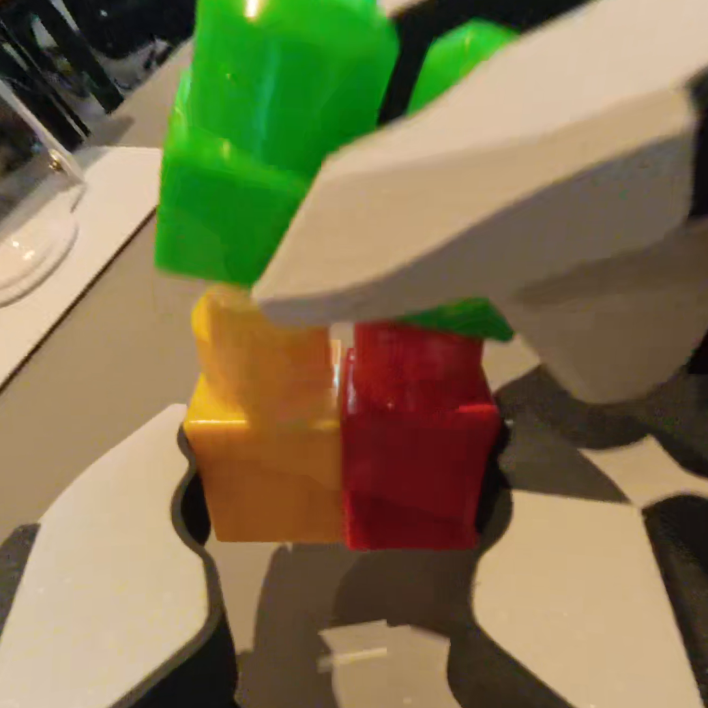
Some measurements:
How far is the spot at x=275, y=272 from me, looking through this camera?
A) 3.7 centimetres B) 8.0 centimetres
B
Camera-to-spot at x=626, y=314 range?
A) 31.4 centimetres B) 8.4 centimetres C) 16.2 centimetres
B
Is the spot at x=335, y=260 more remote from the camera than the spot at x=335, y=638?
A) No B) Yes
A
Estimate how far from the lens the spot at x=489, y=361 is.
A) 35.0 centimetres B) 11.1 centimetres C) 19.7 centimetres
C
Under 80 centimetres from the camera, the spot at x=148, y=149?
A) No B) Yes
B
